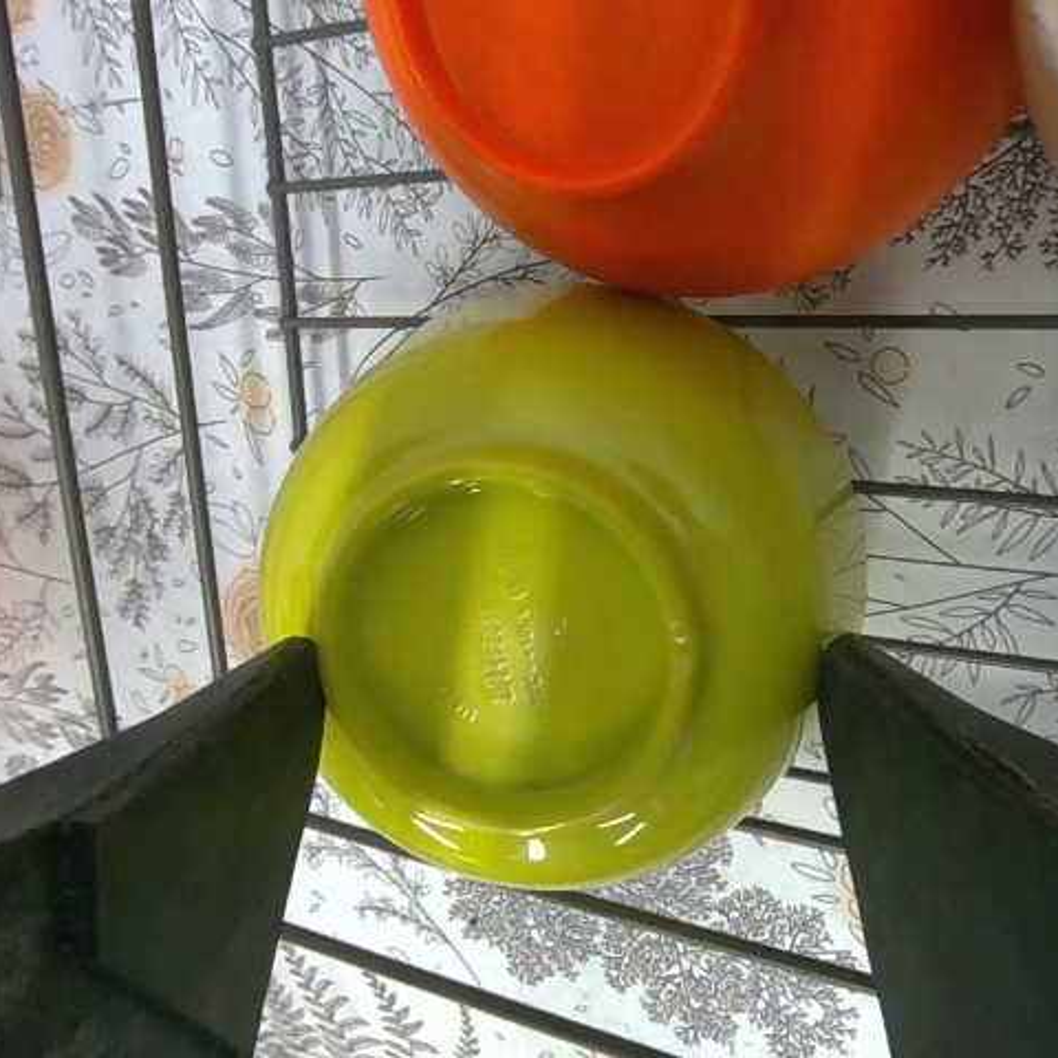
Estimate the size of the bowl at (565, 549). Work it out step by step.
Real size ≈ 9.5 cm
Edges: (347, 801), (777, 371)
Size in pixels = sqrt((777 - 347)^2 + (801 - 371)^2) = 608 px
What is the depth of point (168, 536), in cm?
29.7
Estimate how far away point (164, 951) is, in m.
0.089
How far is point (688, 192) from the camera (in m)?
0.122
